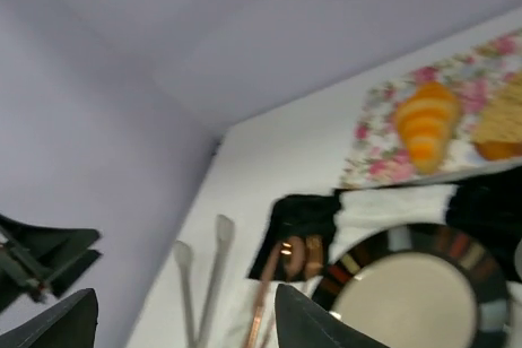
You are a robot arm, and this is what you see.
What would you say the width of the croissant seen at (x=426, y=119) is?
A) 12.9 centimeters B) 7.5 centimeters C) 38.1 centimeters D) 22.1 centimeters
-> B
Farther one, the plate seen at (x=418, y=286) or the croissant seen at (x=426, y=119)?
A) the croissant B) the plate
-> A
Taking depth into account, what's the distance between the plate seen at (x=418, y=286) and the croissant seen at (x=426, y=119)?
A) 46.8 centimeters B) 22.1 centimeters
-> B
